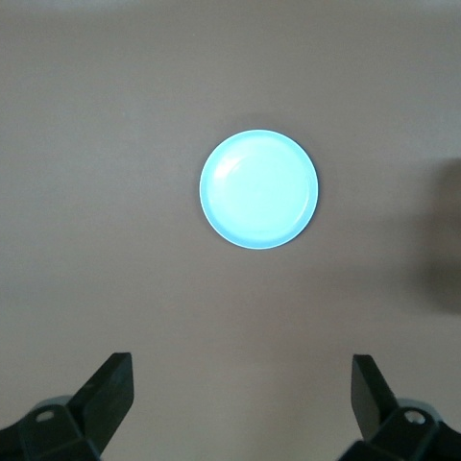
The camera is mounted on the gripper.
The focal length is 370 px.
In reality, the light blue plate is 18.4 cm wide.
